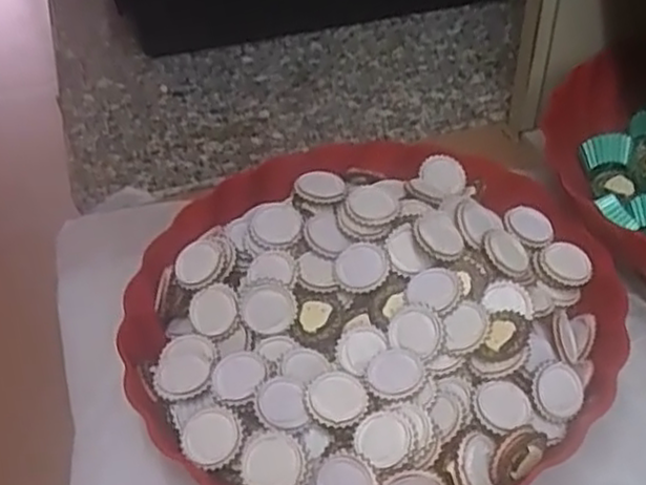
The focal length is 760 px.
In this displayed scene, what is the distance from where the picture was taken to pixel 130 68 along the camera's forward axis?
0.643 m

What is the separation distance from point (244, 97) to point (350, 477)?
370mm

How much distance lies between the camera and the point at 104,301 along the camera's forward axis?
0.456 meters

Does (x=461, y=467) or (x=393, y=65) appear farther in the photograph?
(x=393, y=65)

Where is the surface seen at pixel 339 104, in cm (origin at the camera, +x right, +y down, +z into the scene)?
(1.4, -10.2, 58.5)

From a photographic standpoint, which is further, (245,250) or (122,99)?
(122,99)

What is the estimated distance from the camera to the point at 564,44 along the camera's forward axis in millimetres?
497

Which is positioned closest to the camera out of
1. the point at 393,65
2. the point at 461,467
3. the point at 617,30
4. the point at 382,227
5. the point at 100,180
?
the point at 461,467

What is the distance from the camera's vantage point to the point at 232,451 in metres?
0.327

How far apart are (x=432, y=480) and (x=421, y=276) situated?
0.107 m

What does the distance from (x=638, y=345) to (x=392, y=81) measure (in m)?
0.294

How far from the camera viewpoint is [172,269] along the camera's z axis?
1.307ft

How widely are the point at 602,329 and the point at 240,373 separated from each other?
17.9 cm

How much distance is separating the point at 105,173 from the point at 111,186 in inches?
0.75

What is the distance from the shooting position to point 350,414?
1.079 feet

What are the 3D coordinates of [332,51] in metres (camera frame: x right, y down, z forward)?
(0.009, -0.151, 0.632)

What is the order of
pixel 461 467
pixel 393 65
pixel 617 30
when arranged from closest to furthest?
1. pixel 461 467
2. pixel 617 30
3. pixel 393 65

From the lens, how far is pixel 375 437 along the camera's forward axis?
0.319m

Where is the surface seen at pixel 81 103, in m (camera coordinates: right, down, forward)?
(-0.186, -0.105, 0.618)

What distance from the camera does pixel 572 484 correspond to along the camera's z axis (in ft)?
1.106

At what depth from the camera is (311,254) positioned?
0.391 meters

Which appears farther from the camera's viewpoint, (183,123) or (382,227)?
(183,123)

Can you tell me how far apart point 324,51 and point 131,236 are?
0.235 m
